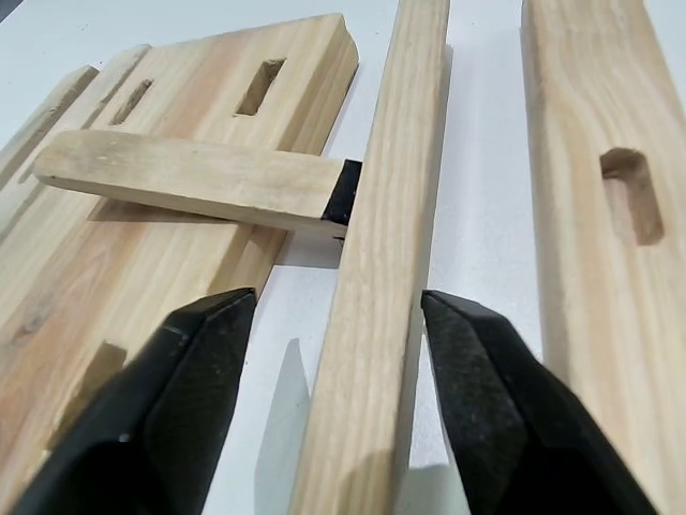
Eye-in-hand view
Prompt: I wonder if the point at (509, 380) is further away from the camera than the point at (534, 117).
Response: No

Prompt: I wonder if the point at (20, 430) is further away from the camera than the point at (391, 335).
Response: Yes

Prompt: I wonder if the point at (637, 403) is further away from the camera than the point at (492, 220).
Response: No

Prompt: Measure the straight-line distance from the point at (391, 335) to the point at (637, 403).
Response: Roughly 2.3 in

Prompt: Could you tell me how far apart the point at (534, 117) and the point at (492, 220) really are?
Response: Roughly 1.8 in

Prompt: How far is the point at (163, 185) from me, looking through this camera?
Response: Roughly 4.9 in

